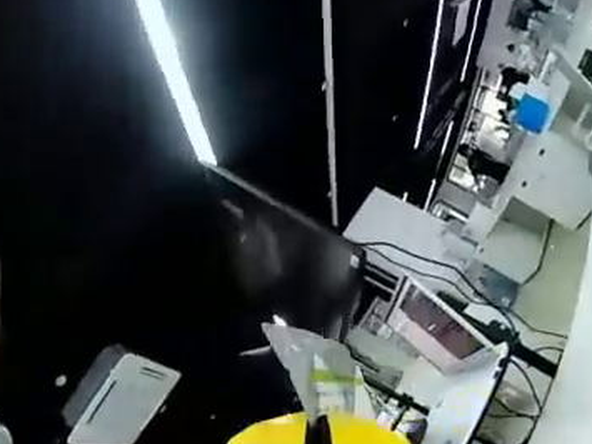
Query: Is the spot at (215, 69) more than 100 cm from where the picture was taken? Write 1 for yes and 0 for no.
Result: 1
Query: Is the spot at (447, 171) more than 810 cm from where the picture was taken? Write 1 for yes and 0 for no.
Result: 0
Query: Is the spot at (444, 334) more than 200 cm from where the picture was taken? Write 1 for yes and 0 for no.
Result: 0
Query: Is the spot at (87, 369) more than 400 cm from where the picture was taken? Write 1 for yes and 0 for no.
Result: 0
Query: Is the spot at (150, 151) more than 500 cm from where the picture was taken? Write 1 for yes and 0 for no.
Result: 0
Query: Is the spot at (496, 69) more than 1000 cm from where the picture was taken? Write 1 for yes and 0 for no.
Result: 0
